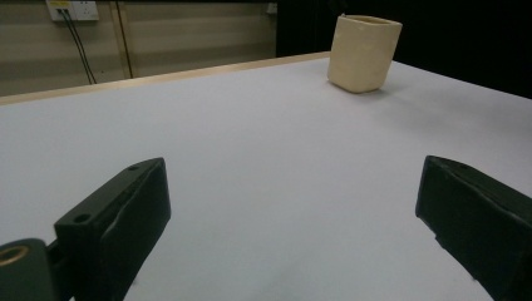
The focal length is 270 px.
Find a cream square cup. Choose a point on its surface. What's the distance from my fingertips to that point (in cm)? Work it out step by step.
Where the fingertips would meet: at (289, 168), depth ≈ 11.4 cm
Cream square cup: at (367, 34), depth ≈ 39.9 cm
Ahead = object depth - fingertip depth = 39.9 - 11.4 = 28.5 cm
Right of the fingertips ≈ 13.9 cm
Down from the fingertips ≈ -17.9 cm
Straight-line distance = √(ahead² + right² + down²) = √(28.5² + 13.9² + (-17.9)²) = 36.4 cm
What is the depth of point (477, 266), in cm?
7.0
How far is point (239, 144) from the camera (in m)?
0.298
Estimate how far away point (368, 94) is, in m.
0.458
